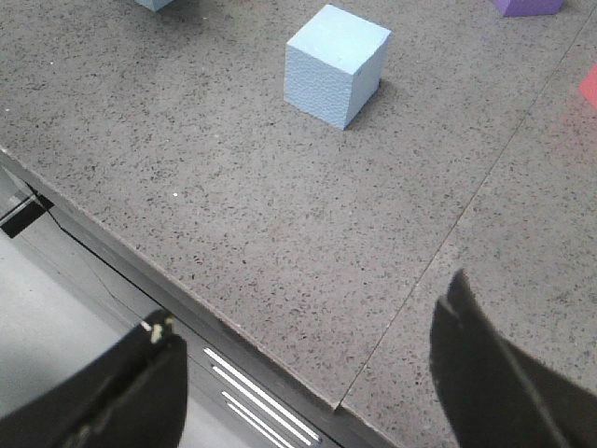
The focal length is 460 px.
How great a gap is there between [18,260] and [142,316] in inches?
27.99

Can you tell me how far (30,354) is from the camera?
3.584 feet

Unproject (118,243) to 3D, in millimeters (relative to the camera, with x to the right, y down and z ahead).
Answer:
(-124, 21, 322)

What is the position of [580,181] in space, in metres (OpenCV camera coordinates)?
(0.225, -0.025, 0.366)

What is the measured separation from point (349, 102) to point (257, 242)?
130 mm

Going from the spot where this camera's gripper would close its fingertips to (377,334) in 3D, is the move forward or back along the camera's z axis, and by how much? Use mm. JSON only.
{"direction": "forward", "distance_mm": 174}

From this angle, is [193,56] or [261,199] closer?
[261,199]

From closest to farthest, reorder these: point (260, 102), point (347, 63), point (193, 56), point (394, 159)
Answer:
point (347, 63), point (394, 159), point (260, 102), point (193, 56)

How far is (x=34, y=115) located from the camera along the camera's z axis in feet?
1.217

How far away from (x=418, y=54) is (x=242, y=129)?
0.189m

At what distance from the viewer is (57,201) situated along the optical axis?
1.145 ft

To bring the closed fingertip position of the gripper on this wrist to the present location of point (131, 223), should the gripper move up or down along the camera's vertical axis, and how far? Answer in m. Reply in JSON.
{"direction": "up", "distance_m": 0.025}

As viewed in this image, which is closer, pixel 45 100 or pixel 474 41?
pixel 45 100

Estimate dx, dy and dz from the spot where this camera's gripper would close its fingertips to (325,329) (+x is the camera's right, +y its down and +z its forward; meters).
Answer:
(0.016, 0.041, 0.174)

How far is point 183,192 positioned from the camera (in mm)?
340

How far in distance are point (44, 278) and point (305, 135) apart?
1077 mm

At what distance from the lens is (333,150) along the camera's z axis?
36.9 centimetres

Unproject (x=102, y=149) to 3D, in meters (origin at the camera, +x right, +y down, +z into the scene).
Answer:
(-0.149, -0.049, 0.357)

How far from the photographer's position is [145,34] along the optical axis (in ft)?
1.413

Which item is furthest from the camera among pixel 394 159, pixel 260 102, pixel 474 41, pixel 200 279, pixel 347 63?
pixel 474 41

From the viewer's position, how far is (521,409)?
0.072m

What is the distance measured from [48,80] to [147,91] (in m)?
0.085

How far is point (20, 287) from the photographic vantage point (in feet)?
3.876

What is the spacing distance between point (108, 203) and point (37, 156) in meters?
0.073

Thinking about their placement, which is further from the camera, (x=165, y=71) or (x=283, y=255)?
(x=165, y=71)

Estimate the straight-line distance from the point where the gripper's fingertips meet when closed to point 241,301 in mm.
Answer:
187

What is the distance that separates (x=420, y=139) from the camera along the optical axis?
380 mm
